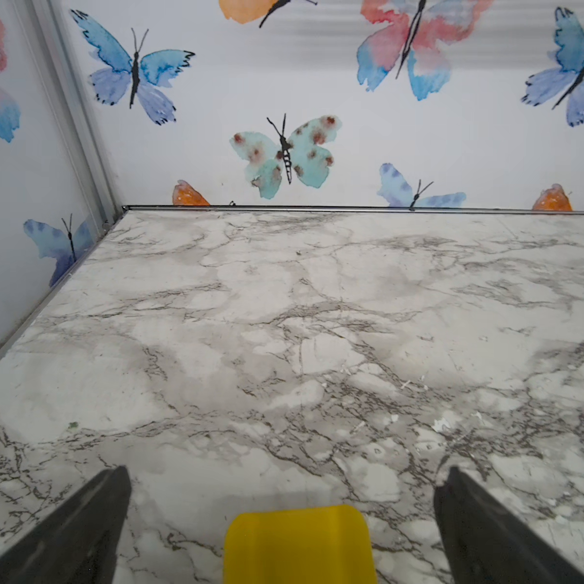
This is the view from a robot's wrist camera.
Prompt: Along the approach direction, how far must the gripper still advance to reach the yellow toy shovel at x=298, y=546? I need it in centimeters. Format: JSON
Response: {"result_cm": 2.6}

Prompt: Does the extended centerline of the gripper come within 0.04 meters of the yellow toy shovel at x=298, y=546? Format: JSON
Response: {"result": false}

